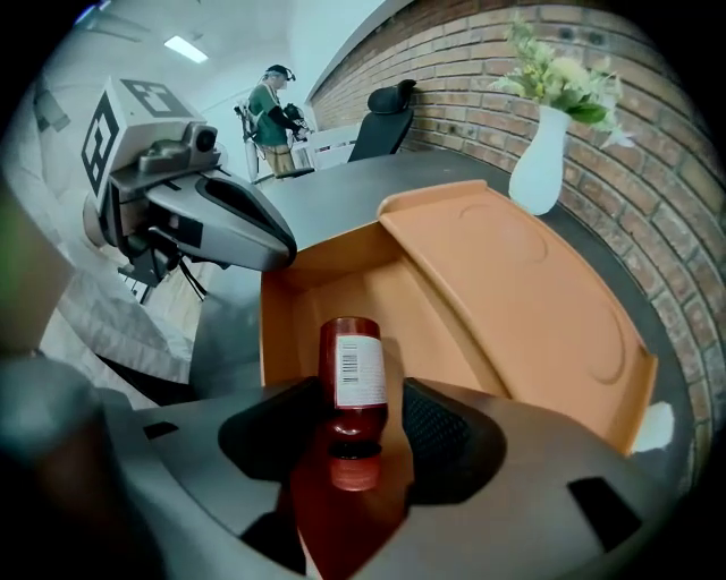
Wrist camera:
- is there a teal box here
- No.
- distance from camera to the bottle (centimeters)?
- ~9.2 centimetres.
